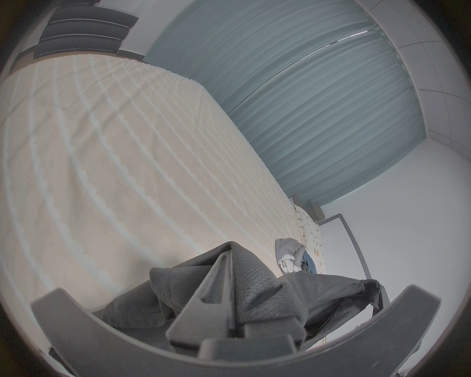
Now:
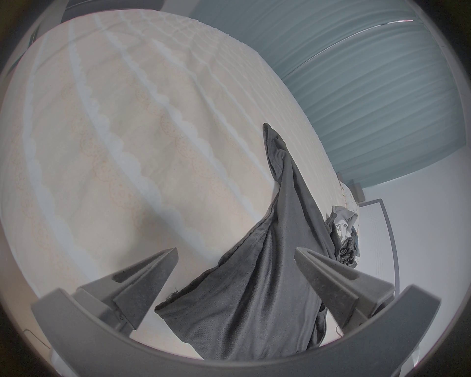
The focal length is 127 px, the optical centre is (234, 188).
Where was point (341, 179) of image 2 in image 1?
[297, 201]
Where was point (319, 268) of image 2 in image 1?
on the gripper
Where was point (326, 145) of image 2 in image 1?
[278, 171]
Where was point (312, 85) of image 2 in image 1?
[259, 115]
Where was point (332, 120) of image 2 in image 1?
[281, 147]
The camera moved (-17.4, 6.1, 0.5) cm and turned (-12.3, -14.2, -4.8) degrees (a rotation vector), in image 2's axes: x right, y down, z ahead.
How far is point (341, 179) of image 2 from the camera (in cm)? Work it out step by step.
In image 1: (297, 201)
Lens distortion: too large to triangulate
Depth ≈ 138.3 cm
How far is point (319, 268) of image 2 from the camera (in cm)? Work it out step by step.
In image 1: it moves with the camera, so can't triangulate
Depth ≈ 5.8 cm
